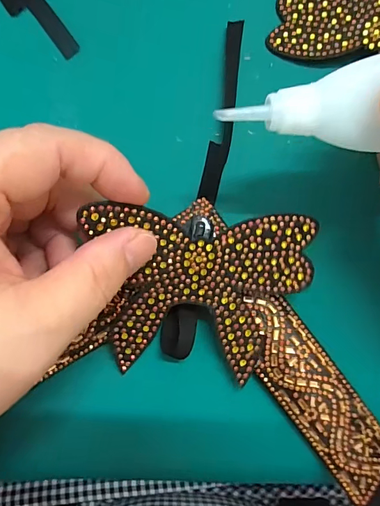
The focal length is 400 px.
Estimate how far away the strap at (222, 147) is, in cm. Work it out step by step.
Endpoints: (239, 20), (208, 201)
Real span ≈ 8.7 cm
Span in the image = √((239 - 208)² + (201 - 20)²) = 184 px
Depth = focal length × real span / span in the image = 400 × 8.7 / 184 = 18.9 cm
